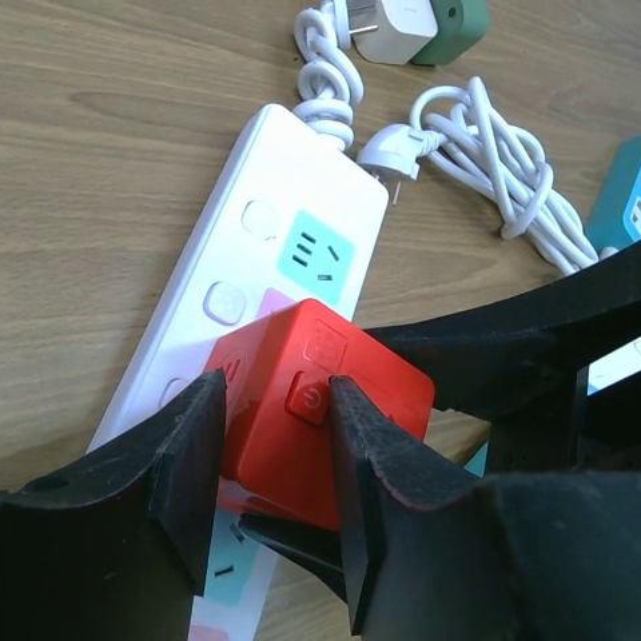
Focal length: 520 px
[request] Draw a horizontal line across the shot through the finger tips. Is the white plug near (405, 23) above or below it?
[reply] Above.
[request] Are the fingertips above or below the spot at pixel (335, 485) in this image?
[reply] Above.
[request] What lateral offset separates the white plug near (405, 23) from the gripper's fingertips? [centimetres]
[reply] 7.0 centimetres right.
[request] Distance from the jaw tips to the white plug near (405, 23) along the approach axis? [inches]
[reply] Around 9.9 inches.
